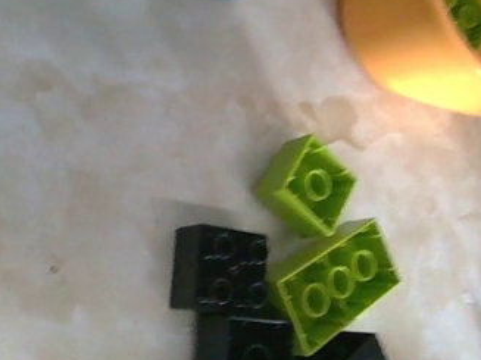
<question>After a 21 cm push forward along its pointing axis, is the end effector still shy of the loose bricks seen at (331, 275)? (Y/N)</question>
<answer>N</answer>
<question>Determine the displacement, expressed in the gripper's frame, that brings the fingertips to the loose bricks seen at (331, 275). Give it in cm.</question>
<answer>5.2 to the right; 8.8 down; 11.8 forward</answer>
